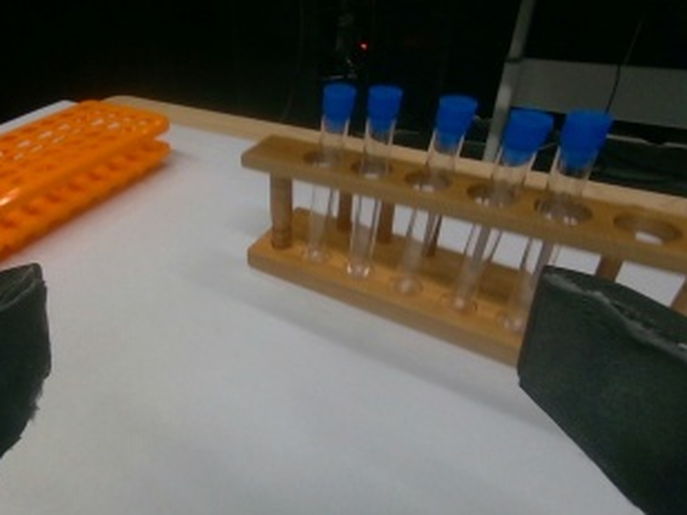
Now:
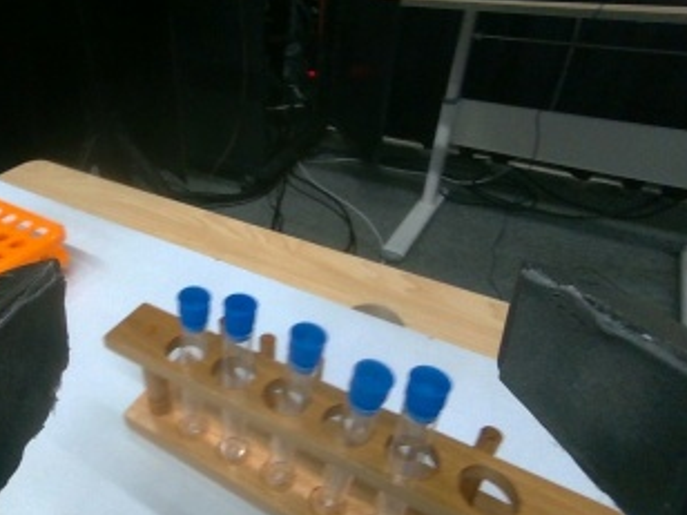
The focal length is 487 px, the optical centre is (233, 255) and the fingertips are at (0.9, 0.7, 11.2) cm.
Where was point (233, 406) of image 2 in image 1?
[377, 189]
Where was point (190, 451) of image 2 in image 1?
[316, 273]
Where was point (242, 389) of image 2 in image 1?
[383, 178]
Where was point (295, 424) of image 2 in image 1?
[440, 197]
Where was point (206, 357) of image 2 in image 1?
[344, 161]
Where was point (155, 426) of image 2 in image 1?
[278, 257]
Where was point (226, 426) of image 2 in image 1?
[351, 254]
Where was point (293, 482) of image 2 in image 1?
[421, 291]
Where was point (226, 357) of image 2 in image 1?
[362, 161]
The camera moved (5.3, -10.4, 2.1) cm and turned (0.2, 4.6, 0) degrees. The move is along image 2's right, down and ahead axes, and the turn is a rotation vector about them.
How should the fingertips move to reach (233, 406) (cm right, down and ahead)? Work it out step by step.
In image 1: (377, 189)
Lens distortion: small
Without the rotation = (377, 189) rotated by (-0.2, -4.6, 0) degrees = (335, 192)
Shift in y = 192 - 406 = -214 px
Pixels from centre = 192 - 255 = -63 px
Depth = (focal length * move down - pixels from centre * move ahead) / shift = (487 * (-10.4) - (-63) * 2.1) / (-214) = (-5064.8 - (-132.3)) / (-214) = -4932.5 / (-214) = 23.0 cm
Right of the camera = (x - centre x) * depth / focal length = (233 - 233) * 23.0 / 487 = 0.0 cm
Down from the camera = (y - centre y) * depth / focal length = (406 - 255) * 23.0 / 487 = 7.1 cm
From the fingertips = (right, down, depth) - fingertips = (0.0, 7.1, 23.0) - (0.9, 0.7, 11.2) = (-0.9, 6.4, 11.8) cm
If I closed now, would that point be between the fingertips? no
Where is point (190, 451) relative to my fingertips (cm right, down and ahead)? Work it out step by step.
In image 1: (316, 273)
Lens distortion: small
Without the rotation = (316, 273) rotated by (-0.2, -4.6, 0) degrees = (276, 275)
Shift in y = 275 - 451 = -176 px
Pixels from centre = 275 - 255 = 20 px
Depth = (focal length * move down - pixels from centre * move ahead) / shift = (487 * (-10.4) - 20 * 2.1) / (-176) = (-5064.8 - 42) / (-176) = -5106.8 / (-176) = 29.0 cm
Right of the camera = (x - centre x) * depth / focal length = (190 - 233) * 29.0 / 487 = -2.6 cm
Down from the camera = (y - centre y) * depth / focal length = (451 - 255) * 29.0 / 487 = 11.7 cm
From the fingertips = (right, down, depth) - fingertips = (-2.6, 11.7, 29.0) - (0.9, 0.7, 11.2) = (-3.5, 11.0, 17.8) cm
If I closed now, would that point be between the fingertips? no
